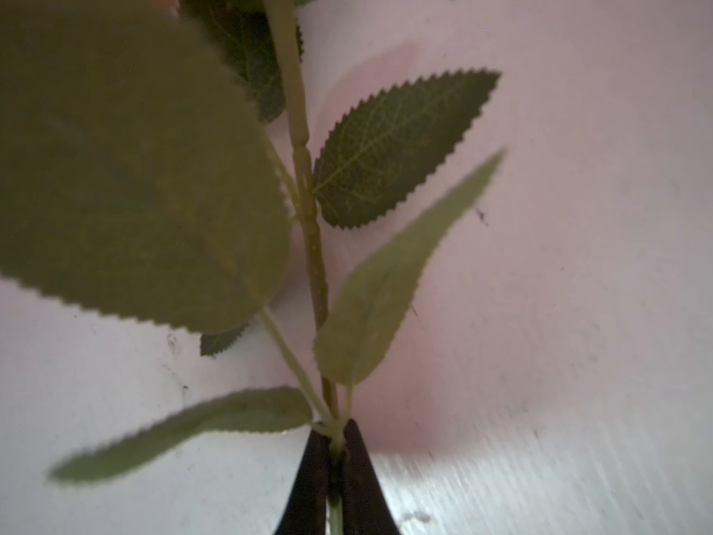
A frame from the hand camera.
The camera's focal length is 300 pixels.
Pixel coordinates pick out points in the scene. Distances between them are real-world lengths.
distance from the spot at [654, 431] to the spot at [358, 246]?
9.3 centimetres

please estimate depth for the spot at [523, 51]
8.6 centimetres

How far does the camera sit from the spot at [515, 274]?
9.0 centimetres

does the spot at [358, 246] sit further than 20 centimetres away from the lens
no

